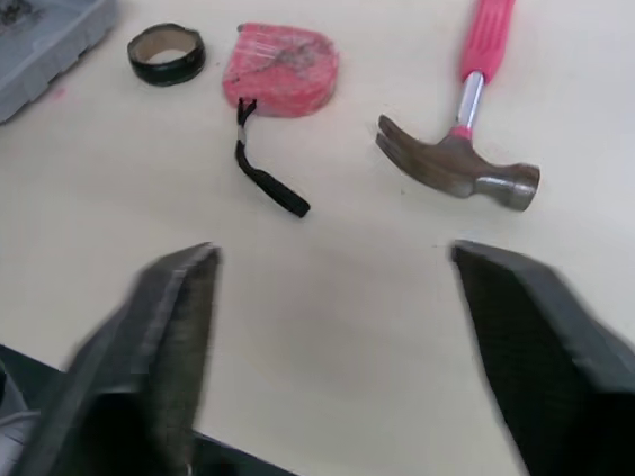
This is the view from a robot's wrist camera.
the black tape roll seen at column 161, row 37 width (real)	4.2 centimetres.
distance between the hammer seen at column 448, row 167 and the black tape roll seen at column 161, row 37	18.3 centimetres.
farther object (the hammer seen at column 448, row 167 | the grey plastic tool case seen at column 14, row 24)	The grey plastic tool case.
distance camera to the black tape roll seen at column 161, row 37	25.8 centimetres.
